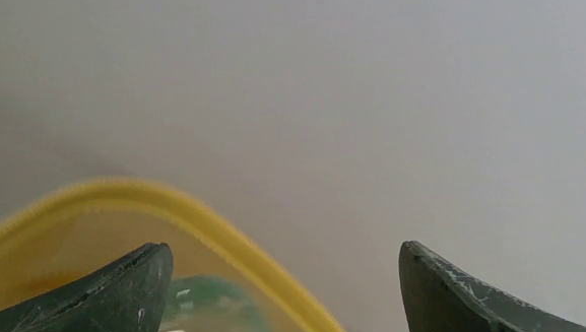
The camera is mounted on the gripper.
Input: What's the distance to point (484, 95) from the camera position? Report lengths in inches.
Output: 10.0 inches
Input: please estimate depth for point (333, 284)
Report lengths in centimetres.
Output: 35.7 centimetres
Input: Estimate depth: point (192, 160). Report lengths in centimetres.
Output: 32.4 centimetres
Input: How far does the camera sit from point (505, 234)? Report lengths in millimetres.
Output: 300 millimetres
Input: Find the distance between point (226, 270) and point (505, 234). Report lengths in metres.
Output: 0.195 metres
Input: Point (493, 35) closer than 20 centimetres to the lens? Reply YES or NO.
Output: NO
